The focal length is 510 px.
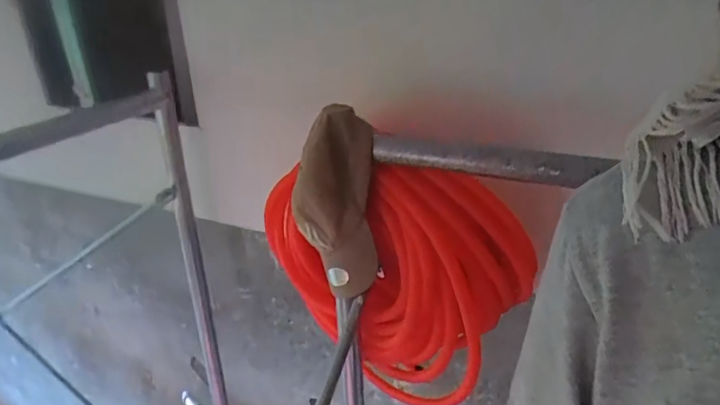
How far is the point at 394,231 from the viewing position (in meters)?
0.735

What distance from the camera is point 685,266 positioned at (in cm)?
21.3

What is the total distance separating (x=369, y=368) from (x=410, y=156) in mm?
511

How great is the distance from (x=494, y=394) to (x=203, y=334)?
36.70 inches

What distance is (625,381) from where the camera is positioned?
0.230 m

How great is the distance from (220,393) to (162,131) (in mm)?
793

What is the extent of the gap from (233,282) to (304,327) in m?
0.342

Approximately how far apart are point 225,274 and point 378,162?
4.198 ft

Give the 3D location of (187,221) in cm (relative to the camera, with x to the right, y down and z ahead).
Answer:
(-37.4, 4.0, 109.9)

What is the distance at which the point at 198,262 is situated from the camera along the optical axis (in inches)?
44.69

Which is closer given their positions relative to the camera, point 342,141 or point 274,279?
point 342,141

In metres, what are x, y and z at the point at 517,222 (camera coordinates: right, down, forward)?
(0.233, 0.030, 0.753)

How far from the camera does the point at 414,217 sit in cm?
71.9

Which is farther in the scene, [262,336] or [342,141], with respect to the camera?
[262,336]

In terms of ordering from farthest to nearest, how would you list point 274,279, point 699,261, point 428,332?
1. point 274,279
2. point 428,332
3. point 699,261

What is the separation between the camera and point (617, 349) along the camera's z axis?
0.761 feet

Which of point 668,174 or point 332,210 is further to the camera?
point 332,210

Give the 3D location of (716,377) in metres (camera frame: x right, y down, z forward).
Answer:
(0.141, 0.069, 0.201)

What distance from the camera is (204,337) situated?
1252 mm

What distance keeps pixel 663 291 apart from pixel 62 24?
1271mm

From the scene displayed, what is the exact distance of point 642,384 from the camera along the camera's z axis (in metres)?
0.225

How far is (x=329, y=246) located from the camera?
2.583 ft

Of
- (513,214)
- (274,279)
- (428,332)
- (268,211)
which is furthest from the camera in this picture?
(274,279)
